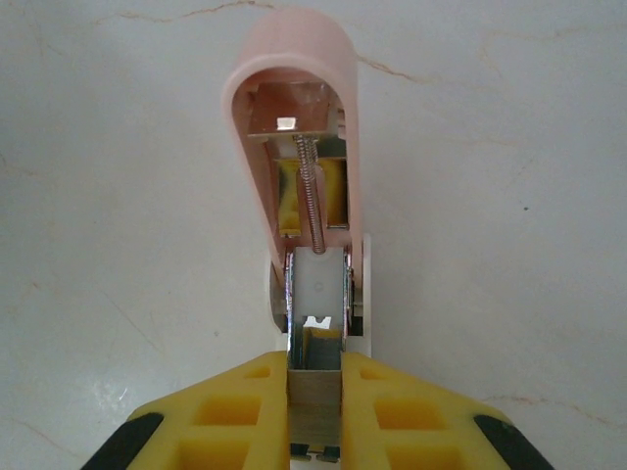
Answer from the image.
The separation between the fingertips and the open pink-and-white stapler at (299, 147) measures 5.6 centimetres.
